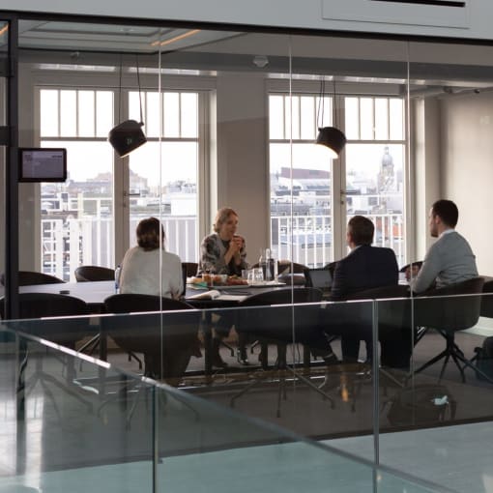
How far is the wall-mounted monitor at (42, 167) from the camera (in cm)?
594.9
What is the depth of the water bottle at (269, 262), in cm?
650.8
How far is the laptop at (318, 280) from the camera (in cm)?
673.4
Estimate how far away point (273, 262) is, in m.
6.527
